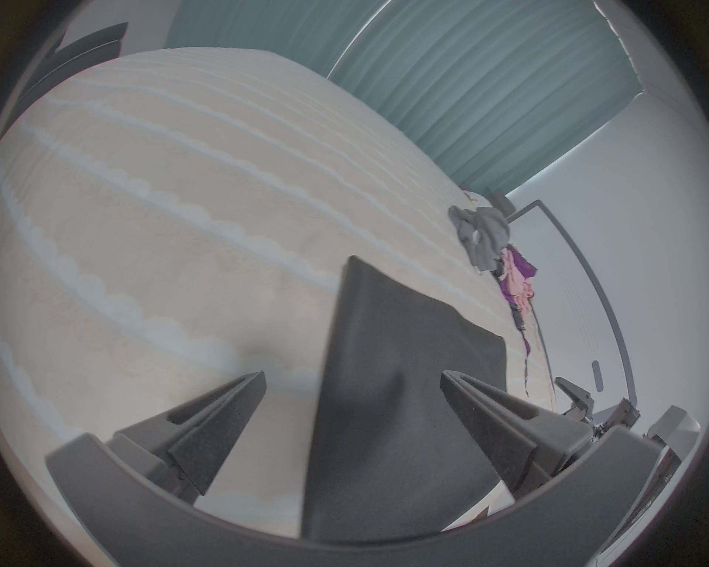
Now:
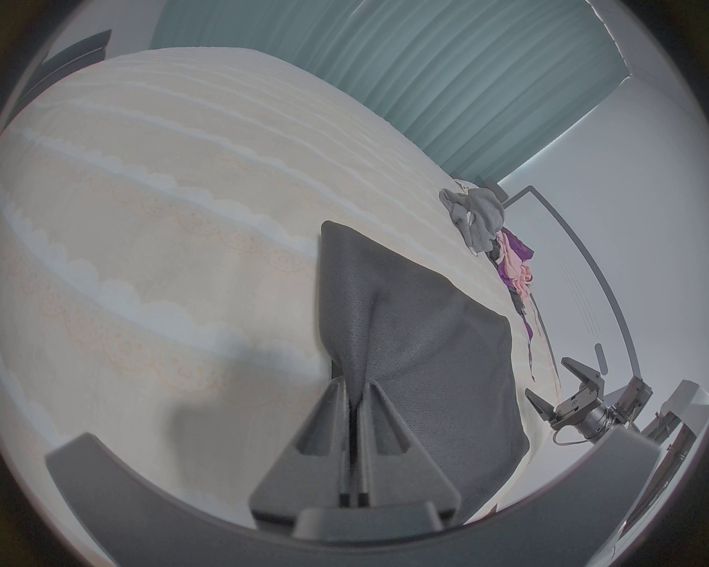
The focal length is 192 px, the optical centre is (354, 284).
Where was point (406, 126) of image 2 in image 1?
[418, 135]
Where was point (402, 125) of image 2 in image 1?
[415, 134]
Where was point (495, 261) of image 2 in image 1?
[498, 278]
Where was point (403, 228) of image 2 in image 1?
[412, 254]
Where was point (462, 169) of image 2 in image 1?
[471, 180]
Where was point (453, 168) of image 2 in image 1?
[462, 179]
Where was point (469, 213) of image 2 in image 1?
[476, 231]
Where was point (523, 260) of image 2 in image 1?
[526, 278]
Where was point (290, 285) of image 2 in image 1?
[317, 318]
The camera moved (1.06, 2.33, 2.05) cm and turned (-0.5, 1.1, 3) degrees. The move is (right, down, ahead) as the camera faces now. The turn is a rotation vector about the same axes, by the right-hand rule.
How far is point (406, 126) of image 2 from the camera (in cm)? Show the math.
Match in image 1: (418, 135)
Lens distortion: too large to triangulate
Depth ≈ 113.4 cm
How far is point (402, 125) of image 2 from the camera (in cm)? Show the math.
Match in image 1: (415, 134)
Lens distortion: too large to triangulate
Depth ≈ 113.0 cm
